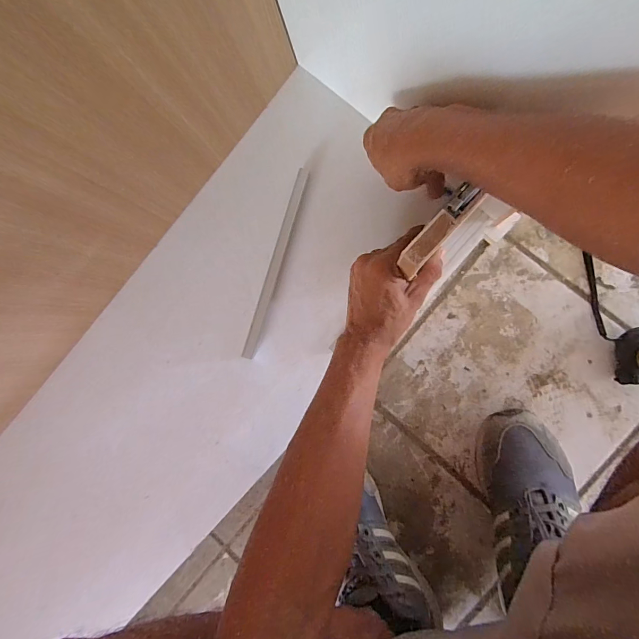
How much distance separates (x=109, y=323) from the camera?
48.5cm

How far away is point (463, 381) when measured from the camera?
504 millimetres

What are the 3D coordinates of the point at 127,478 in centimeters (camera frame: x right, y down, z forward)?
(-25.2, 20.8, 49.4)

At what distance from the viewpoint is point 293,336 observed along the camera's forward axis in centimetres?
45.6

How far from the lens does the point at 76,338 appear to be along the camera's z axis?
0.49 meters

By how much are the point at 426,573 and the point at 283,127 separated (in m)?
0.63

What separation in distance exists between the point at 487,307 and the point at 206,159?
424mm

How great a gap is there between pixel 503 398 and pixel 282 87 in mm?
514

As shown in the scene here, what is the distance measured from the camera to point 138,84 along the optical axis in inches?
12.07

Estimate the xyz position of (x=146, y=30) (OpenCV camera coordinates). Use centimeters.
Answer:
(-14.2, -24.0, 28.1)

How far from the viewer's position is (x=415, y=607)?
0.43 meters

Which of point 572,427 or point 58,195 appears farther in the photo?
point 572,427

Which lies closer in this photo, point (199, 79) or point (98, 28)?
point (98, 28)

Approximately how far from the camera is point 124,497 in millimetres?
497

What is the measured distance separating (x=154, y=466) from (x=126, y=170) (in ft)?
1.20

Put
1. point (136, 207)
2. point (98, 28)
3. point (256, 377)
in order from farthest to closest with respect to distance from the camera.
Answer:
point (256, 377), point (136, 207), point (98, 28)

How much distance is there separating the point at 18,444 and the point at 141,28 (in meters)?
0.55

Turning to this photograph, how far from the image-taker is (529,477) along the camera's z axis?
43.9cm

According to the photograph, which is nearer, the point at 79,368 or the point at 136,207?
the point at 136,207

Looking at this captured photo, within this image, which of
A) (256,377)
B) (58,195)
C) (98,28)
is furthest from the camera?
(256,377)

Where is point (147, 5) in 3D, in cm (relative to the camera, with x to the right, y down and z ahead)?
(-13.7, -25.0, 26.8)

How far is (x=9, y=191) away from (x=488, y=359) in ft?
1.82

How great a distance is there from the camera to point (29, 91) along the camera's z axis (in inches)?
9.90
